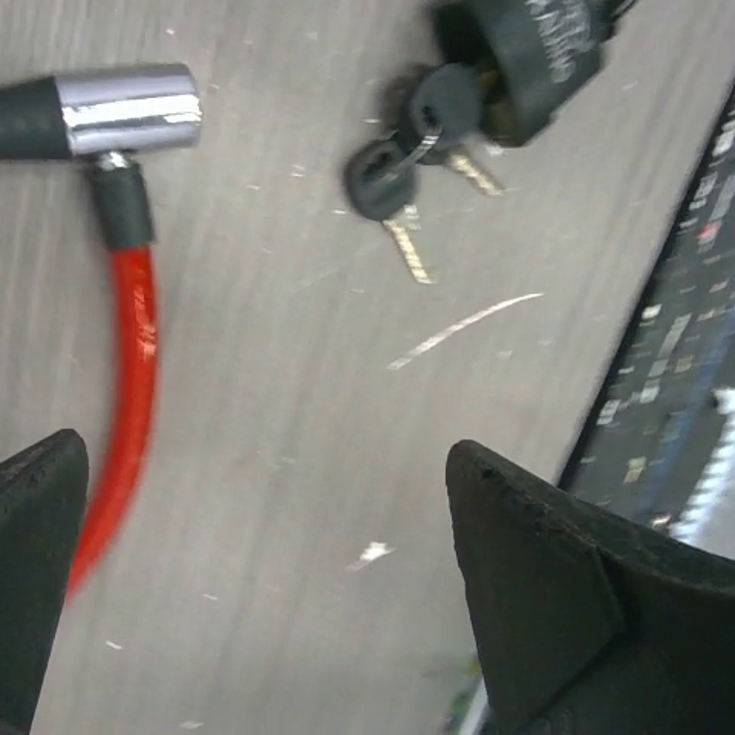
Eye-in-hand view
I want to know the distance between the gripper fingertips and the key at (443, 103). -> Approx. 15 centimetres.
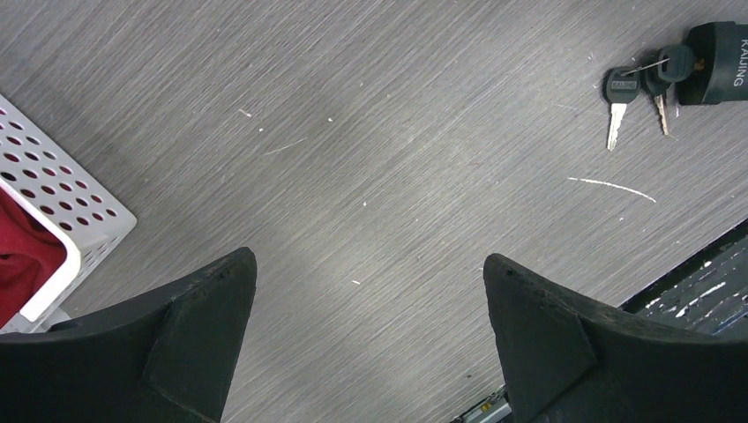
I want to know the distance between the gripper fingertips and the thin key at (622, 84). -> Approx. 27 centimetres.
